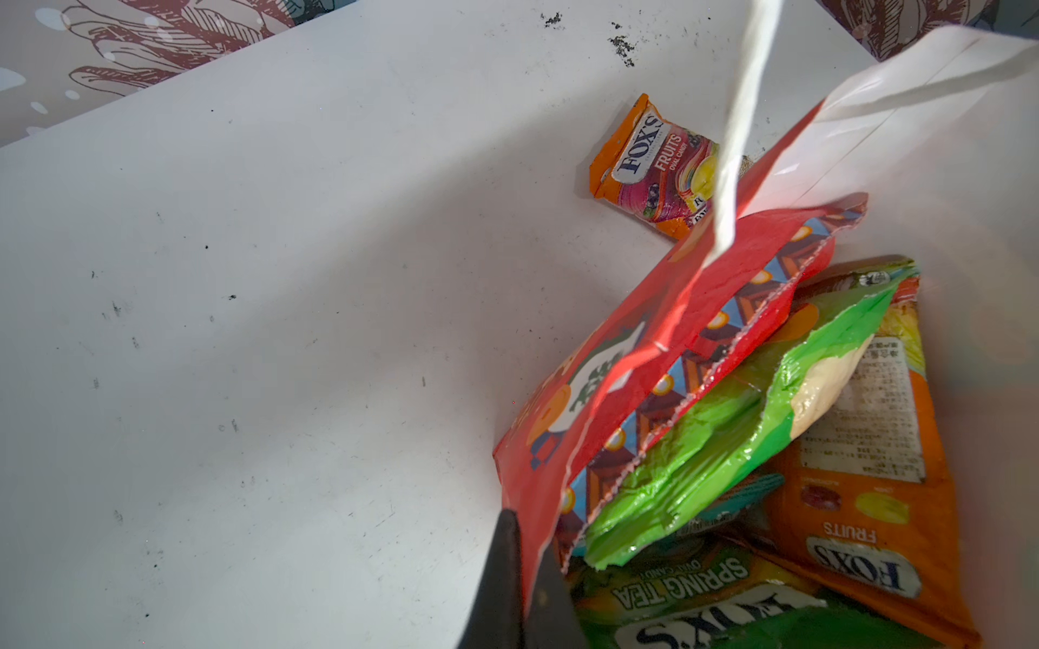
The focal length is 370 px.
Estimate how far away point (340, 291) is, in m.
0.345
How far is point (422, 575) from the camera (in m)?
0.289
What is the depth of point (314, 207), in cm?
36.6
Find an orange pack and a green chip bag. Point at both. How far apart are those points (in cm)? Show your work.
Orange pack: at (655, 165), depth ≈ 35.9 cm
Green chip bag: at (777, 393), depth ≈ 14.2 cm
Offset across the image ≈ 17.0 cm
Depth offset = 35.9 - 14.2 = 21.7 cm
Distance = √(offset across the image² + depth offset²) = √(17.0² + 21.7²) = 27.6 cm
